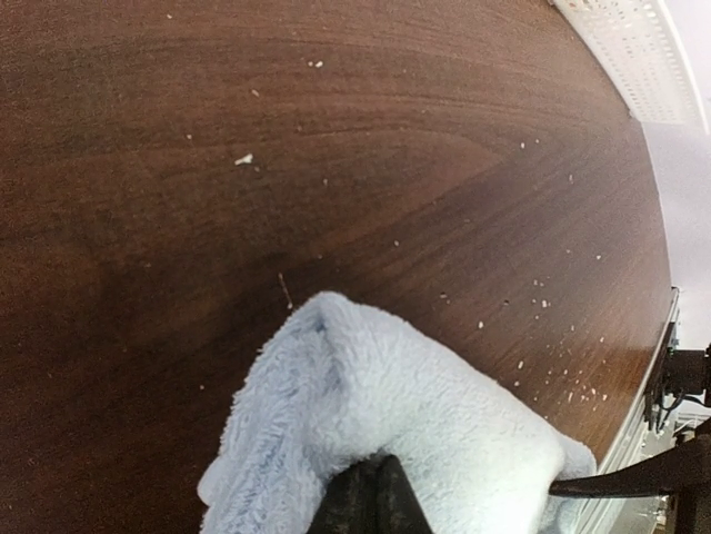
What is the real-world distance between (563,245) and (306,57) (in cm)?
18.6

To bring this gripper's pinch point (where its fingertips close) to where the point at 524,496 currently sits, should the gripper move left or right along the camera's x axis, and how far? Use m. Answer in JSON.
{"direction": "right", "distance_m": 0.058}

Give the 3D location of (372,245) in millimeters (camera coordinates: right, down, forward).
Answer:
(3, -11, 127)

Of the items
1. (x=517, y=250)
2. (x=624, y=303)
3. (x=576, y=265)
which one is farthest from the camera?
(x=624, y=303)

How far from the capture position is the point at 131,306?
0.270 ft

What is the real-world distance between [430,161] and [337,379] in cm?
10.1

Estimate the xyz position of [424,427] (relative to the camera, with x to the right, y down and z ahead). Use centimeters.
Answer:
(1.5, 3.7, 8.8)

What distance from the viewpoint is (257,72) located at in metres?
0.10

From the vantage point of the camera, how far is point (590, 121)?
0.27m

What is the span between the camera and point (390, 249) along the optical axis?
0.431 feet

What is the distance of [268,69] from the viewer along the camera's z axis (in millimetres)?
106

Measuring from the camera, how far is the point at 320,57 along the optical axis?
11.8 cm

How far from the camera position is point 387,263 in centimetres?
13.0

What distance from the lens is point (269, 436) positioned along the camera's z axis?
79 mm

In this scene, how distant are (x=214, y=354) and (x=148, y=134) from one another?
0.06 meters

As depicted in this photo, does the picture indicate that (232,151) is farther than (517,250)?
No

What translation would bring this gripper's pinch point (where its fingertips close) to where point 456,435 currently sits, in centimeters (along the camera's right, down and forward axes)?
(2.4, -1.0, 0.0)

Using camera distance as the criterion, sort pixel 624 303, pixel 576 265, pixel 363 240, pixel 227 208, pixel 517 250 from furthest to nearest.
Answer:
pixel 624 303
pixel 576 265
pixel 517 250
pixel 363 240
pixel 227 208

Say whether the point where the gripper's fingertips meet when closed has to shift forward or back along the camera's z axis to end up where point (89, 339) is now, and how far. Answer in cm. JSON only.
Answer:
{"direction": "back", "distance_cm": 1.8}

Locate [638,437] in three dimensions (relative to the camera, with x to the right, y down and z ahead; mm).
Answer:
(331, 193, 341)

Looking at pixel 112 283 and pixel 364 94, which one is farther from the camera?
pixel 364 94

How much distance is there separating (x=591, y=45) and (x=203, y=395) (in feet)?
1.48

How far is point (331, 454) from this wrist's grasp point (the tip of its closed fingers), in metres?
0.03

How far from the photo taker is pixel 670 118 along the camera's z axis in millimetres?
344

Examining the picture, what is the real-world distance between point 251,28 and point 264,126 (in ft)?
0.12

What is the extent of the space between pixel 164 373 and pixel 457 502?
0.296 ft

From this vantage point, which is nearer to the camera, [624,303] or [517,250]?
[517,250]
